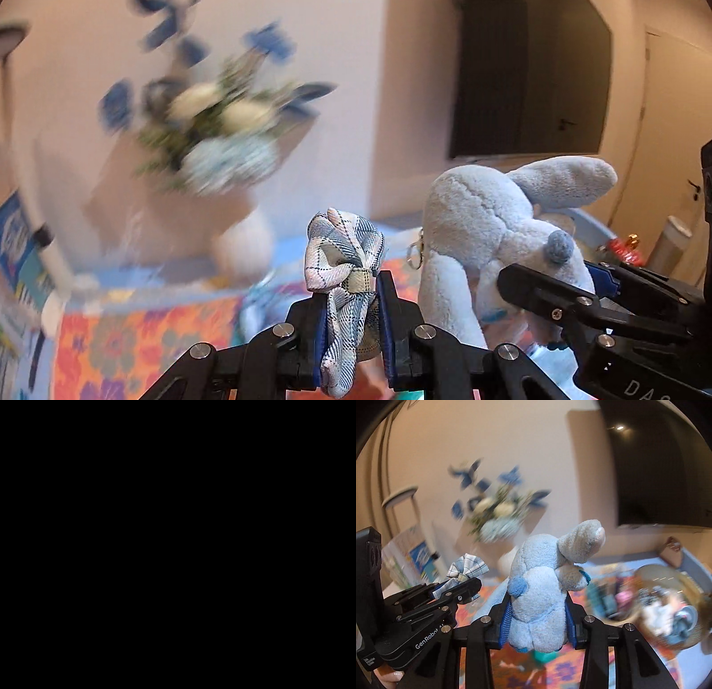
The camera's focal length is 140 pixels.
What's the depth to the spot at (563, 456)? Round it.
About 13 in
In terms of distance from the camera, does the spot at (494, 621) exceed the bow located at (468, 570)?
No
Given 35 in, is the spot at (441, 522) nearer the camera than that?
Yes
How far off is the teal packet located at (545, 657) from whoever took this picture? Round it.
About 8 in
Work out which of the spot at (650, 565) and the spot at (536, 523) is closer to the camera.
The spot at (650, 565)
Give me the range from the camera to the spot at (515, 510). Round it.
About 15 in
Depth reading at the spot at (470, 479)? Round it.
About 12 in
